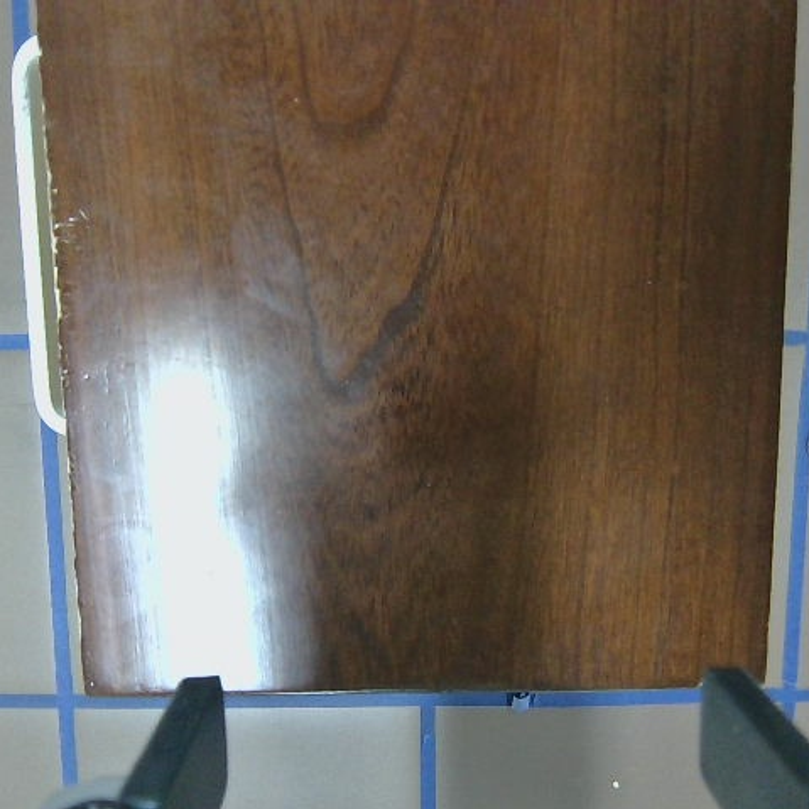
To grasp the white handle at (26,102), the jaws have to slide left.
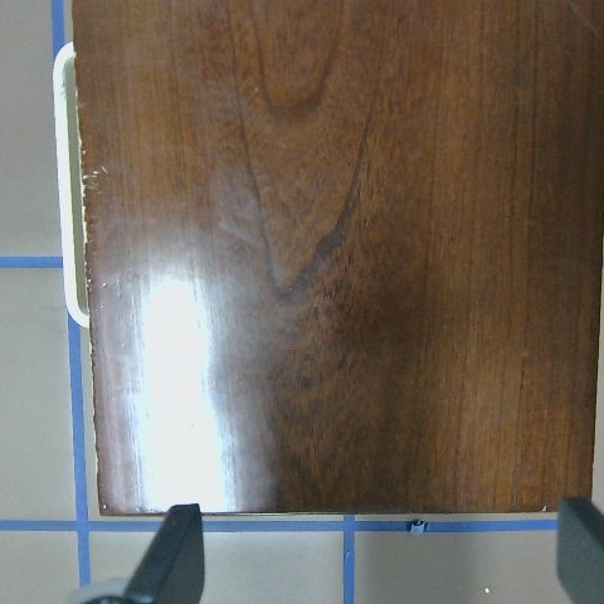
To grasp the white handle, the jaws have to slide left.
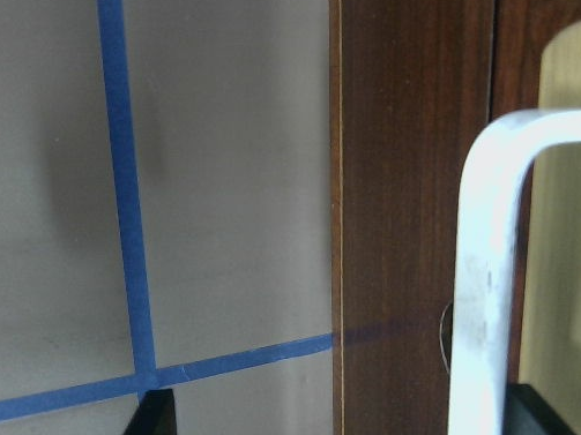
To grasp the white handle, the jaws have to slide right.
